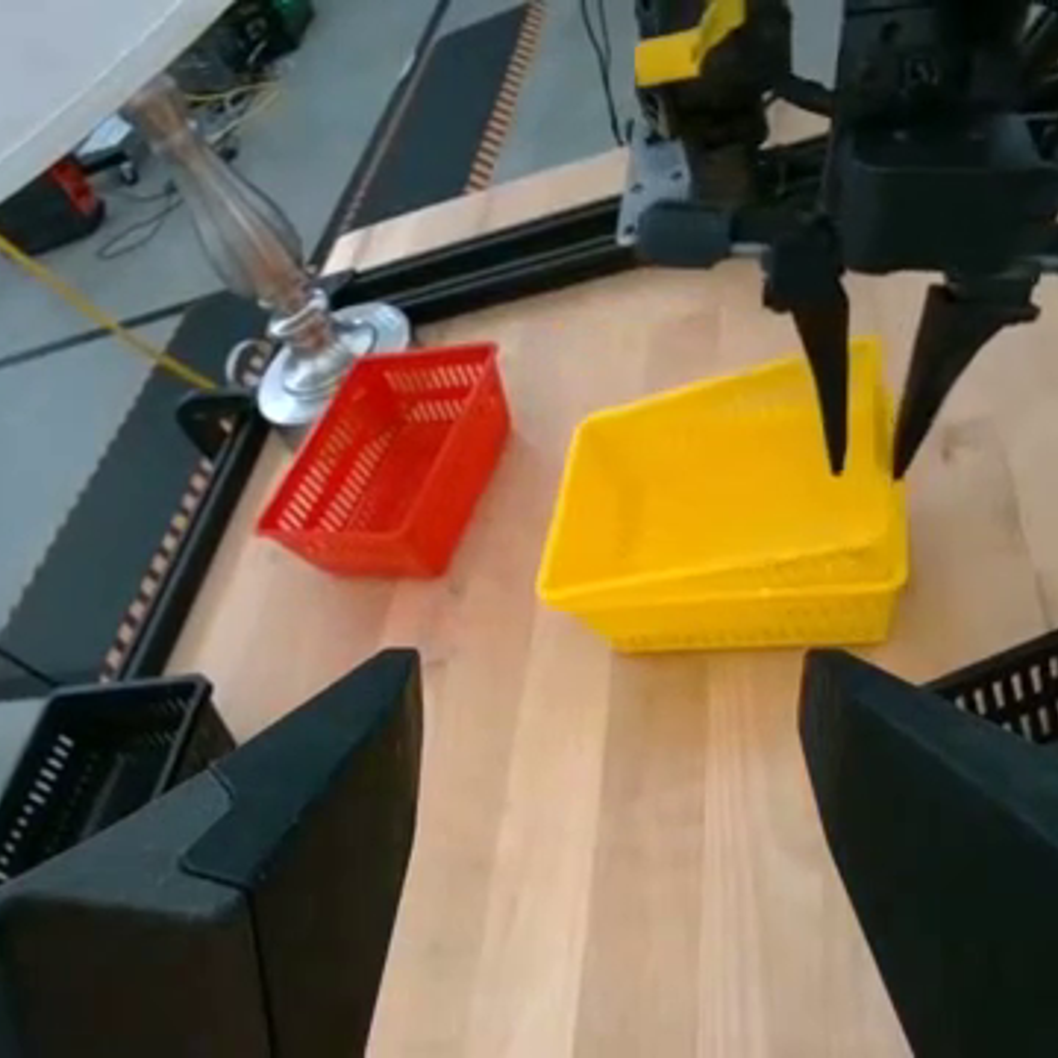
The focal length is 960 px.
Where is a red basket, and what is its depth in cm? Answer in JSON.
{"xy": [377, 498], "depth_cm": 61.7}
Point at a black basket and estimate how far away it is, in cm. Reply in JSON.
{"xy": [127, 736], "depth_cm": 52.8}
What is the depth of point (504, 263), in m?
0.73
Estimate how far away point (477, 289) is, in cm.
70.9
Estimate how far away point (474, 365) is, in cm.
59.0
